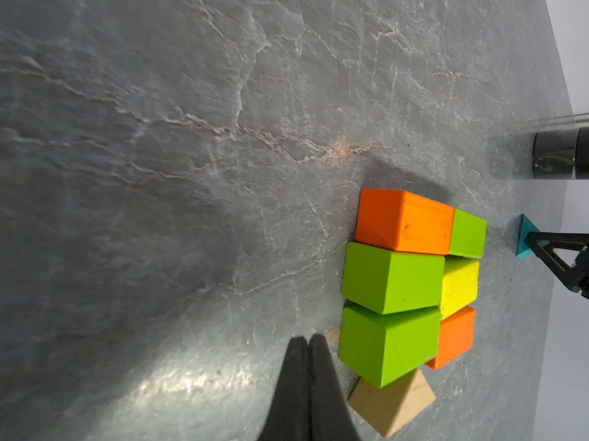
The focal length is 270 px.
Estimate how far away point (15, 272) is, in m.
0.075
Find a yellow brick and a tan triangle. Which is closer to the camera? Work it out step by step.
Yellow brick: at (461, 269), depth: about 18.5 cm
Tan triangle: at (387, 407), depth: about 15.3 cm
Compare the depths: 15.3 < 18.5
Closer: tan triangle
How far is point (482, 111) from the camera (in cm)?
26.9
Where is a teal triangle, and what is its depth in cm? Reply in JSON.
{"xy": [524, 252], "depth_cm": 36.9}
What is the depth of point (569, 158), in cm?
36.1
